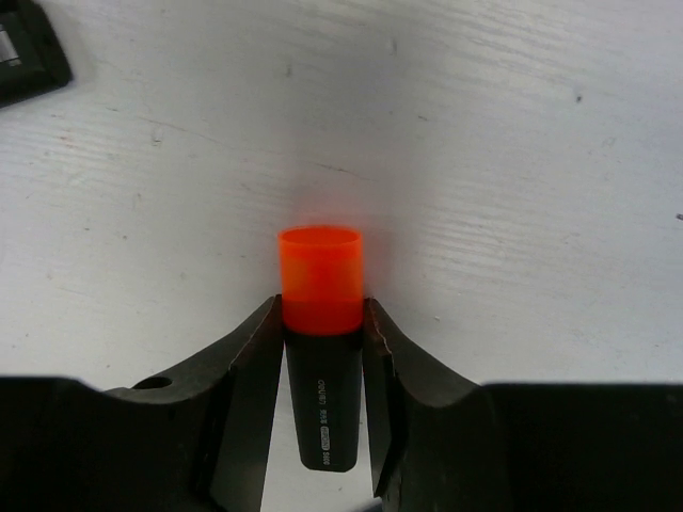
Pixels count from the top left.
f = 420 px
Tell me the distance from the viewpoint to the point at (510,344). Use inches. Return JSON.
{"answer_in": 6.0}
Tell me the distance from the viewpoint to the point at (321,341). Use inches. Return JSON.
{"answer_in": 5.3}
Tell me the distance from the viewpoint to the point at (497,463). Use inches. Return JSON.
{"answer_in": 1.4}
Tell me the distance from the viewpoint to the point at (577,402). Use inches. Return JSON.
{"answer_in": 1.3}
Tell me the distance from the viewpoint to the point at (352,28). Use inches. Return JSON.
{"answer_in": 4.4}
Tell me the distance from the viewpoint to the point at (28,227). Use inches. Return JSON.
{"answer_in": 5.8}
Please compute the straight-line distance between the point at (577,402) and the point at (352,28). Use inches. Return JSON.
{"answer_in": 4.4}
